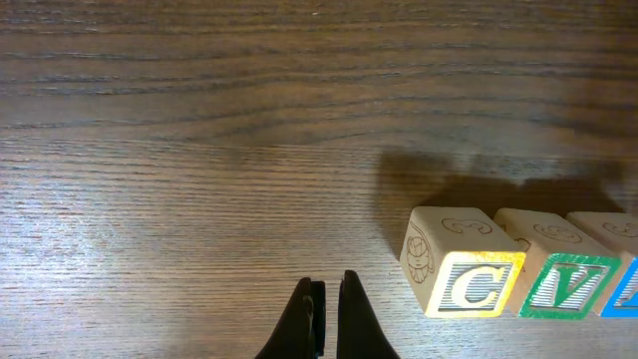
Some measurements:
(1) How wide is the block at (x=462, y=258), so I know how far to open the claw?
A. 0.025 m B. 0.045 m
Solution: B
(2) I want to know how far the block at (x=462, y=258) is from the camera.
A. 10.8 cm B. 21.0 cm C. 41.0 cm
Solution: A
